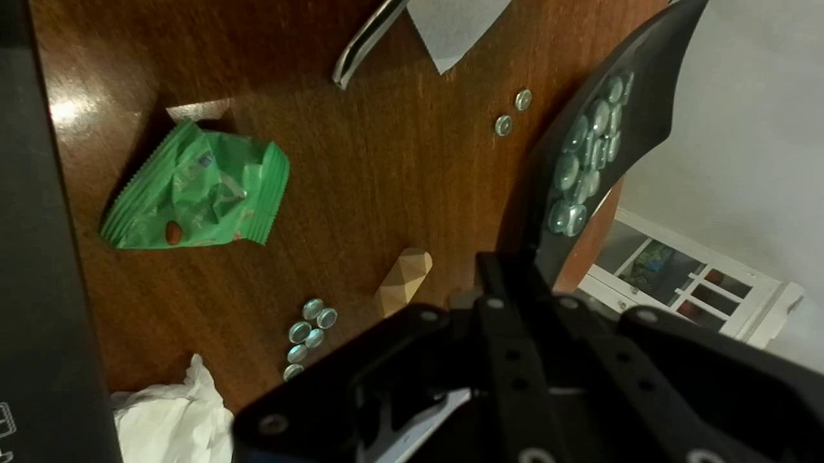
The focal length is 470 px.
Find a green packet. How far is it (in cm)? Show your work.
Position in the image: (198, 200)
Edge pixels: (132, 177), (274, 217)
Apparent size = √((274 - 132)² + (217 - 177)²) = 148 px
Actual size ≈ 8.5 cm
Distance = focal length × actual size / apparent size = 470 × 8.5 / 148 = 27.0 cm
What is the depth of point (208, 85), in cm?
26.2
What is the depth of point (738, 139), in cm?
187.0
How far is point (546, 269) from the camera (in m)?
0.168
